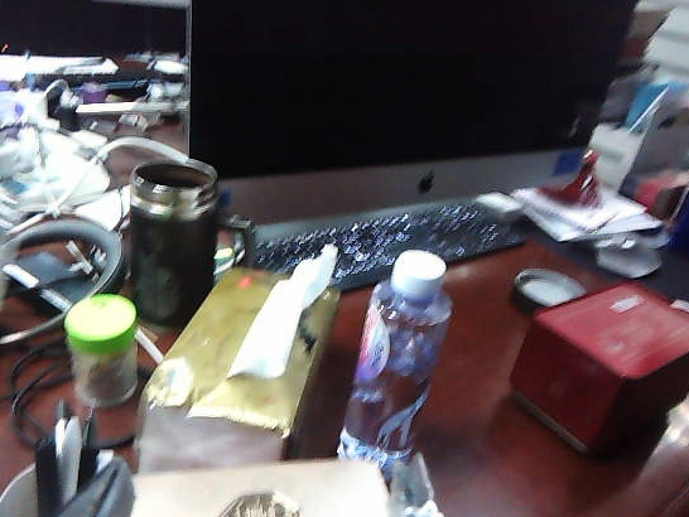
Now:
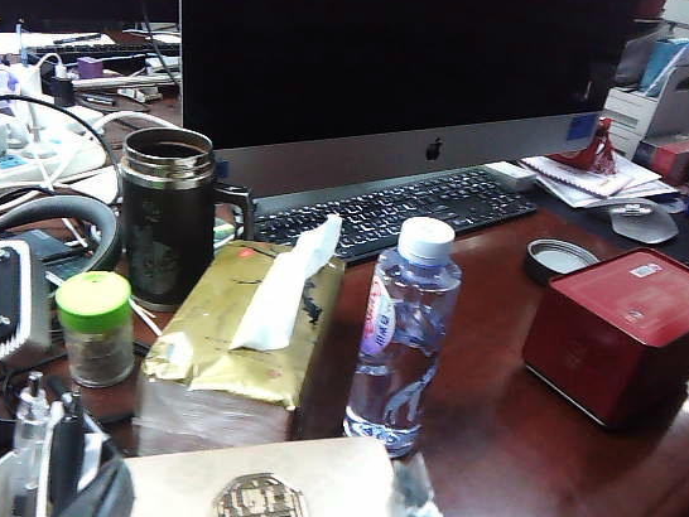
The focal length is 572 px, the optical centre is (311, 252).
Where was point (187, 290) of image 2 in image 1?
[188, 315]
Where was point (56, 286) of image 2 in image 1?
[64, 310]
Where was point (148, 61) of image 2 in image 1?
[151, 87]
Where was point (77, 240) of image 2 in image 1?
[83, 262]
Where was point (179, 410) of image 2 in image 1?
[180, 435]
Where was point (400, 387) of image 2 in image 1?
[393, 413]
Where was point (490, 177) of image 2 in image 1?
[481, 208]
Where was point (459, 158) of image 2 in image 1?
[450, 190]
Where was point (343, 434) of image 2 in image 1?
[338, 458]
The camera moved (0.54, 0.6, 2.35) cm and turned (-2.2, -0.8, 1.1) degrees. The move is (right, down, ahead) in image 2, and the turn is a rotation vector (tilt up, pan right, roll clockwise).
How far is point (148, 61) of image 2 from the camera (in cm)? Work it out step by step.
In image 1: (151, 87)
Lens distortion: small
Corrected for the turn = (151, 87) rotated by (2.2, 0.8, -1.1) degrees = (154, 67)
Disparity in x = 154 − 148 = 6 px, too small to triangulate
Estimated depth ≈ 119.2 cm
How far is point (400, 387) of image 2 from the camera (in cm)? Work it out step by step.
In image 1: (393, 413)
Lens distortion: small
Corrected for the turn = (393, 413) rotated by (2.2, 0.8, -1.1) degrees = (403, 388)
Disparity in x = 403 − 400 = 3 px, too small to triangulate
Estimated depth ≈ 39.6 cm
